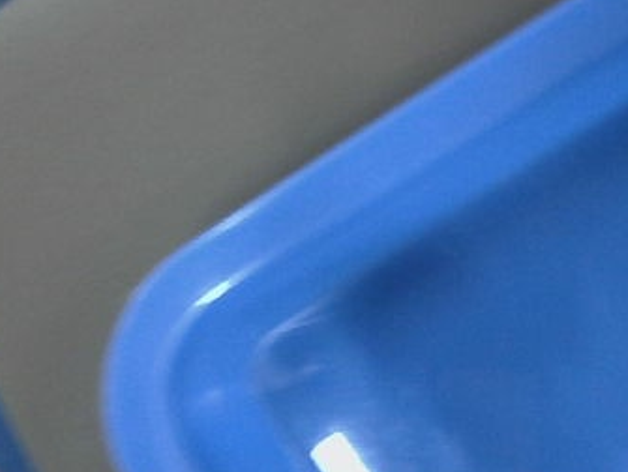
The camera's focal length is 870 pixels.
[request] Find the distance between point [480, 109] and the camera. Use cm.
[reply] Roughly 19.7 cm.
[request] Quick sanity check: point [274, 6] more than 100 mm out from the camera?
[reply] Yep.
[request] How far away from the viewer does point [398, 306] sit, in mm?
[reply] Roughly 206 mm.
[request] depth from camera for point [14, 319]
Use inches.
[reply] Roughly 9.0 in.
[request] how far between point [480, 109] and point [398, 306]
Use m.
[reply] Roughly 0.050 m.
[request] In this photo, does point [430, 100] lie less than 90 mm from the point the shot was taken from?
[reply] Nope.
